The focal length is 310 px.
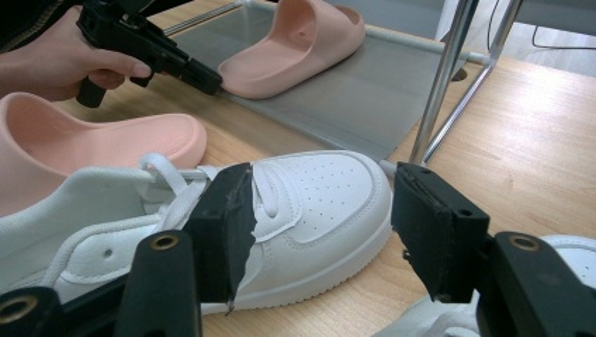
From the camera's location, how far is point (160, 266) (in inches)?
2.37

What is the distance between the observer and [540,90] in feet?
1.183

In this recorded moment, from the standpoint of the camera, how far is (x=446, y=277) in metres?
0.074

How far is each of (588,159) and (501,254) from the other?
0.318m

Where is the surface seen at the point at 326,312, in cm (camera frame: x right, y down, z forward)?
(1.9, 9.5, 20.1)

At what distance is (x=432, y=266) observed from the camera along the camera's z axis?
7.8 cm

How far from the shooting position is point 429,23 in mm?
1566

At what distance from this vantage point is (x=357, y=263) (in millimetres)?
204

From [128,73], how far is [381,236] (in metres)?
0.287

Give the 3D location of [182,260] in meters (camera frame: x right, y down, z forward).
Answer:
(-0.023, 0.019, 0.062)

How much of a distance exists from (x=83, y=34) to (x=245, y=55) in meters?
0.169

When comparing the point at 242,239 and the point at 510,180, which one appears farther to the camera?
the point at 510,180

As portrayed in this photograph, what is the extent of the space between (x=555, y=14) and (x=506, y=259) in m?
1.813

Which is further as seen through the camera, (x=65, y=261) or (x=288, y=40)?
(x=288, y=40)

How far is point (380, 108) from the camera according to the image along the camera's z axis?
0.347 m

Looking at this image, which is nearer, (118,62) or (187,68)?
(118,62)

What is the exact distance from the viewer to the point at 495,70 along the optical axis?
39.3 centimetres

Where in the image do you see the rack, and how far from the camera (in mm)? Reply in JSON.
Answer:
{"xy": [373, 103], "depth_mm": 355}
